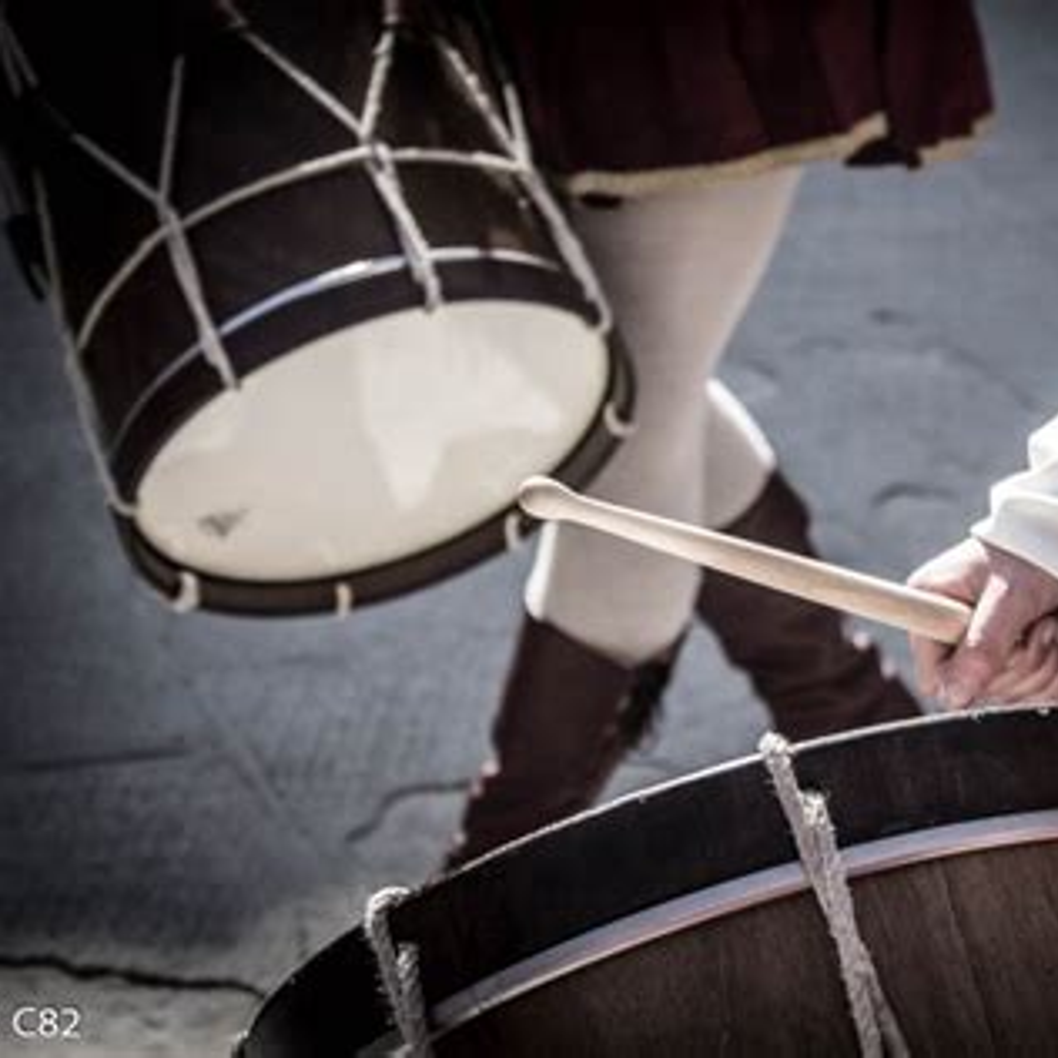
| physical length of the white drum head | 0.3 meters |
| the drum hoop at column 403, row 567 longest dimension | 0.4 meters |
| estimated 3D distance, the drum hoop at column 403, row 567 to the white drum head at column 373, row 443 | 0.1 meters |
